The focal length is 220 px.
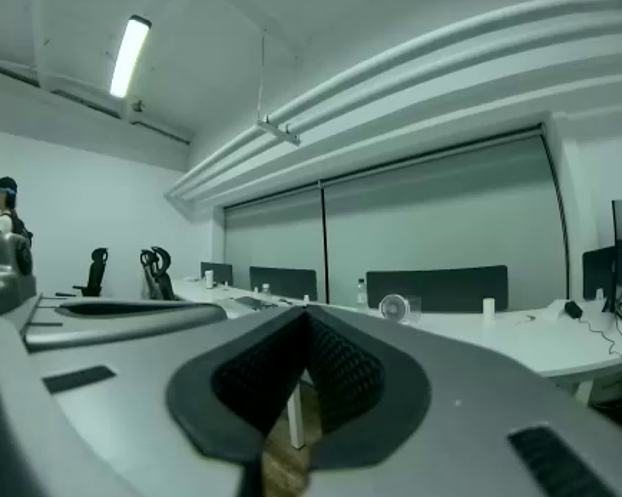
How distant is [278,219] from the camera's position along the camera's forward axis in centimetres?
226.1

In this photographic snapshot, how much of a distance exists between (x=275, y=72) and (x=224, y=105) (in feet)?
3.404

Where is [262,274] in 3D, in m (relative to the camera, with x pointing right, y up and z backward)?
(-0.430, -0.238, -1.950)

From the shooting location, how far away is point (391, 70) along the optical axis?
1.076 metres

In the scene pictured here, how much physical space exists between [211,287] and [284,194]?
1244 millimetres

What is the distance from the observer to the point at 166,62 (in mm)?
1617

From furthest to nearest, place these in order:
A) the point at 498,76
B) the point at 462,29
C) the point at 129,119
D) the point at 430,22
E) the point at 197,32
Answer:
the point at 129,119 > the point at 197,32 > the point at 430,22 > the point at 498,76 > the point at 462,29

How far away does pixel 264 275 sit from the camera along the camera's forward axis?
1943 mm

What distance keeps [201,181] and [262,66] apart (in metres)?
1.519

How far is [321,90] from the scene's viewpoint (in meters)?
0.970

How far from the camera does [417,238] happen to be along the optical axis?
139.6 centimetres

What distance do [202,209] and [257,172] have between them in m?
1.449

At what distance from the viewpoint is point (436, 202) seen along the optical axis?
130.1 centimetres

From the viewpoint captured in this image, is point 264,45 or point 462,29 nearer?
point 462,29

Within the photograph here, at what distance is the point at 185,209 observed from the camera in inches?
129.32

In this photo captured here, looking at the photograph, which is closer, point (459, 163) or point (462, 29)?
point (462, 29)

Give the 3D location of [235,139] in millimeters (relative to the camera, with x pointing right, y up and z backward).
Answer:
(-602, 838, -1501)

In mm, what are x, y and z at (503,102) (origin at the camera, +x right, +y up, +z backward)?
(1131, 781, -806)

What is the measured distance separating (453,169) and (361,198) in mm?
711

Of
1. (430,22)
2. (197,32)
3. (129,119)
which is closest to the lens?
(430,22)

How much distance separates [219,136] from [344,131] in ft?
6.495

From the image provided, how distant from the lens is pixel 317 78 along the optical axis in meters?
1.520

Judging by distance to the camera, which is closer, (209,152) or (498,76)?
(498,76)
